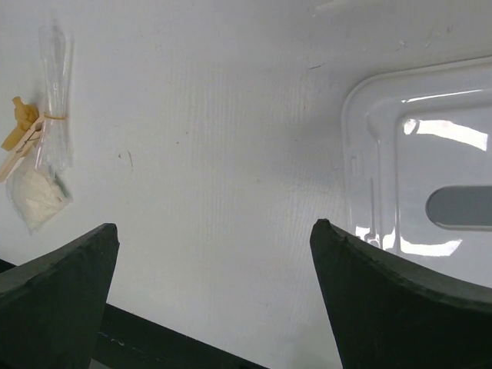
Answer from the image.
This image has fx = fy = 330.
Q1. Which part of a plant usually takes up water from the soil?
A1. The roots

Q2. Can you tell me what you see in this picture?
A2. I see my two gripper fingers over a pale tabletop, with a tied piece of clear plastic on the left and a shiny plastic item with rounded corners on the right.

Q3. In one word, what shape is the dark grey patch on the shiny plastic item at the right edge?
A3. Oval

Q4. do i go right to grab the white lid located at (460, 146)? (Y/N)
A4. Y.

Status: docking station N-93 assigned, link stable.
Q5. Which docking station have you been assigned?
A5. I've been assigned docking station N-93.

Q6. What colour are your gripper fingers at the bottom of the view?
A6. Black or very dark grey

